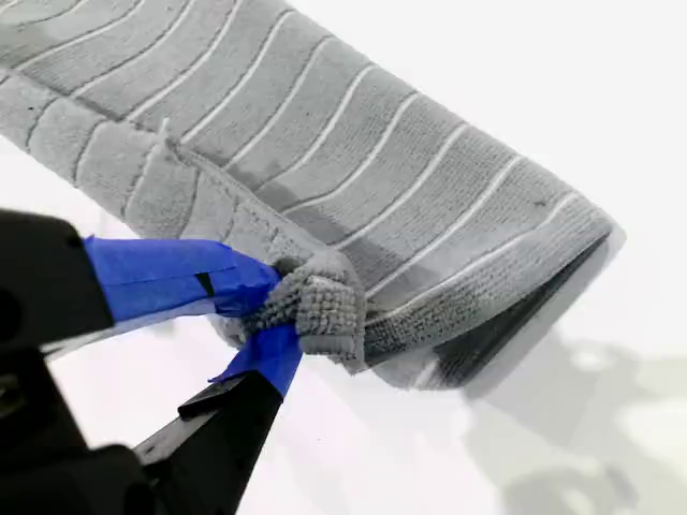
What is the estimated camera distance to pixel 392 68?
206 mm

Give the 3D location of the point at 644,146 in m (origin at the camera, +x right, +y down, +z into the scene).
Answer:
(0.104, -0.039, 0.171)

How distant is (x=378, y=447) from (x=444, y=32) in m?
0.183

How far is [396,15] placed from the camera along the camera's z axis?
0.659ft

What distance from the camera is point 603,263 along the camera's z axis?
0.178 metres

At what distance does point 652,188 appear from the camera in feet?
0.564

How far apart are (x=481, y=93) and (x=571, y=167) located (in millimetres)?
45

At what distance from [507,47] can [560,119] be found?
1.33 inches

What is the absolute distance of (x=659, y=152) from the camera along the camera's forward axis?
16.9 cm

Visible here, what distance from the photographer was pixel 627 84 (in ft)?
0.551

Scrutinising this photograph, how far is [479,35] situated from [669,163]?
82 mm

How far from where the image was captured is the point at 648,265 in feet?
0.564

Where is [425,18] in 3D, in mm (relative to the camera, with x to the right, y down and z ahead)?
(31, -96, 196)

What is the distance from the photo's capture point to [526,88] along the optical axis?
0.601 ft

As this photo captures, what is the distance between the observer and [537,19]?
0.177m

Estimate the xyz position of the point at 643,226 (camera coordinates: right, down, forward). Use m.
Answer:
(0.105, -0.011, 0.173)
